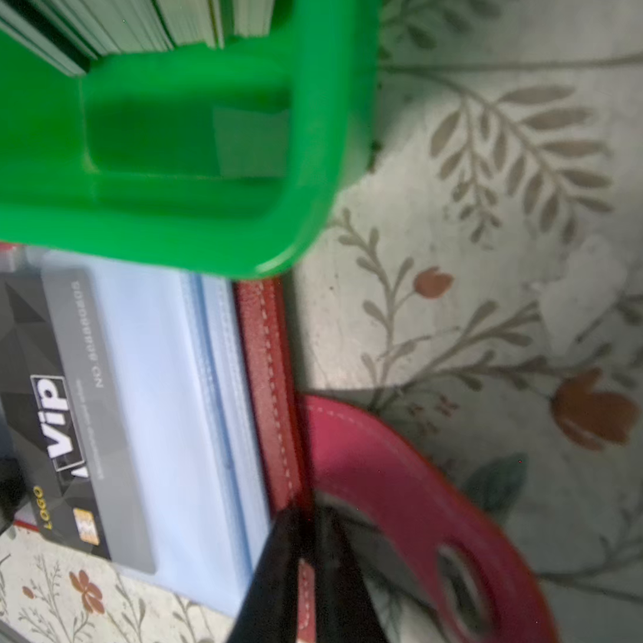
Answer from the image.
Determine which of the red card holder @ (330, 450) and the black Vip credit card @ (55, 386) is farther from the gripper's fingertips and name it. Return JSON.
Answer: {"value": "black Vip credit card"}
How do I get the black Vip credit card @ (55, 386) to the location of the green tray @ (185, 158)? Answer in camera directions: left/right, up/down, forward/back. Measure in m. Positive means right and down and forward. Return JSON.
Answer: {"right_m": 0.045, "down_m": -0.053, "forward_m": -0.024}
